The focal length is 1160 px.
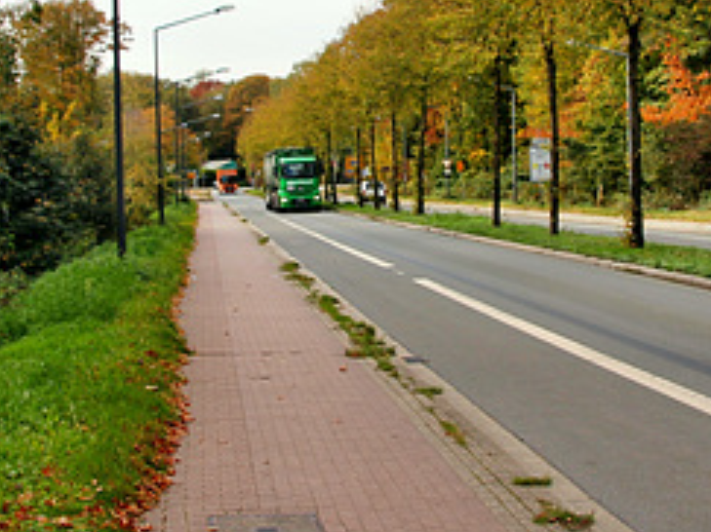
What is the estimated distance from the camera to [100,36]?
71163mm

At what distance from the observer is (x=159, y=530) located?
624cm

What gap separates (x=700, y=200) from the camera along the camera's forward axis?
4783cm

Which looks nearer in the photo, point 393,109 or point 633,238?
point 633,238

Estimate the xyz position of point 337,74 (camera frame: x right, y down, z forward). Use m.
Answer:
(-0.82, -9.24, 55.39)

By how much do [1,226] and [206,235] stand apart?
2098 cm

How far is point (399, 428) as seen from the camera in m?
8.64

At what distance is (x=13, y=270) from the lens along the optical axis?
69.5 feet

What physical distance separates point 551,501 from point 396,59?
38.8 m

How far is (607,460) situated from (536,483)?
0.82 m

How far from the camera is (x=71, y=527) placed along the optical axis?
5.63 metres

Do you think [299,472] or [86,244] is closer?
[299,472]

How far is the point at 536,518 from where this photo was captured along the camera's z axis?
6.21m

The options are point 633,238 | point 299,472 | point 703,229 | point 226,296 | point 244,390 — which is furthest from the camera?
point 703,229

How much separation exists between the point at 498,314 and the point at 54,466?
9.96m

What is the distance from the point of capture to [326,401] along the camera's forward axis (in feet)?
32.2

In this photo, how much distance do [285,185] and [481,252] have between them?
129 feet

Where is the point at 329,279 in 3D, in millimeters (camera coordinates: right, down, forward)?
(-479, 217, 22467)

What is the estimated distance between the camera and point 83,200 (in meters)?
28.6

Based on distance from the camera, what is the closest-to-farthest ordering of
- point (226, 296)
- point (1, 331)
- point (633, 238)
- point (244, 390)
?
1. point (244, 390)
2. point (1, 331)
3. point (226, 296)
4. point (633, 238)

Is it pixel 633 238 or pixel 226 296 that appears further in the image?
pixel 633 238

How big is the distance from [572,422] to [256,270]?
16.4 metres

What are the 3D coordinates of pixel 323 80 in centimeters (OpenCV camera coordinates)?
(-162, -952, 5894)
